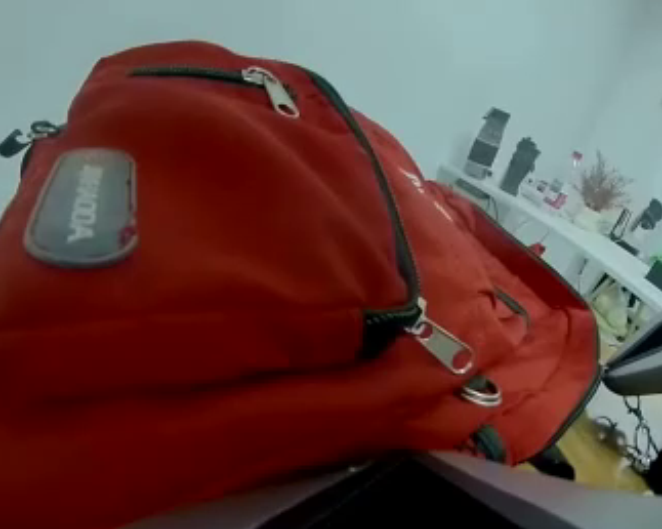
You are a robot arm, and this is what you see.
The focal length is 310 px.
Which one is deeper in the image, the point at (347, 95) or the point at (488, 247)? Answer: point at (347, 95)
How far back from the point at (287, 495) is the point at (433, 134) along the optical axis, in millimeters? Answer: 949
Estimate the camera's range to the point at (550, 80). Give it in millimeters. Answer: 1038
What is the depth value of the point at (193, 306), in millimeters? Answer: 70
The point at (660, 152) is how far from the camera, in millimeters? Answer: 1305
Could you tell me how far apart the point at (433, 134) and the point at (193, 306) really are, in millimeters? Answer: 1130
